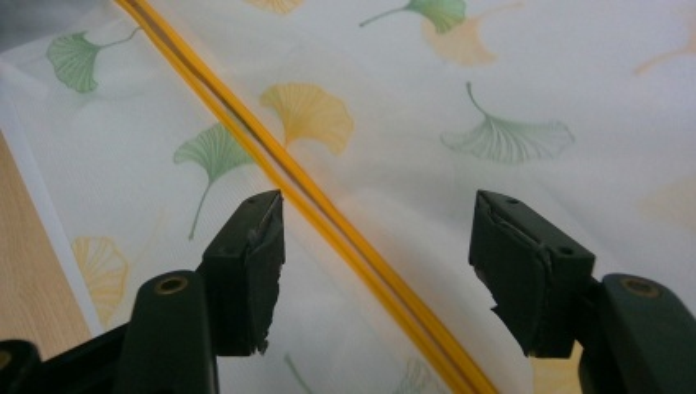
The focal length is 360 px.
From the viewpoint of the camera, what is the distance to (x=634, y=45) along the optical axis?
181 millimetres

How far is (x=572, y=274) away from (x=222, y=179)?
0.151 meters

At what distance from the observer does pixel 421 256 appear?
0.145 m

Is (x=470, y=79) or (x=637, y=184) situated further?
(x=470, y=79)

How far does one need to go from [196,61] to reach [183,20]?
1.70 inches

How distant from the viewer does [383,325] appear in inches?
5.36

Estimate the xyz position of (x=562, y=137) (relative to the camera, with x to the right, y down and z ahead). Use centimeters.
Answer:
(9.7, -2.7, 16.1)

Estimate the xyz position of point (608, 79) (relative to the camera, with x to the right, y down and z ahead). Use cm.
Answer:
(12.8, -5.7, 17.3)

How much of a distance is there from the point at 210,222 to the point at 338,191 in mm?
61

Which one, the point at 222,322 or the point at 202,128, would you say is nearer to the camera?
the point at 222,322

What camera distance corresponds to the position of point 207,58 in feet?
0.699

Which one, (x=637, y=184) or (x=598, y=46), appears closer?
(x=637, y=184)

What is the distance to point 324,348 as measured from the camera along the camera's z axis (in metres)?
0.135

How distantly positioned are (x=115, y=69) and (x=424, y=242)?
21.4 centimetres

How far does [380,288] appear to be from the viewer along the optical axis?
142 mm

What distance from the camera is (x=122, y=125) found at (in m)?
0.199

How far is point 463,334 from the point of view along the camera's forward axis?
131 mm
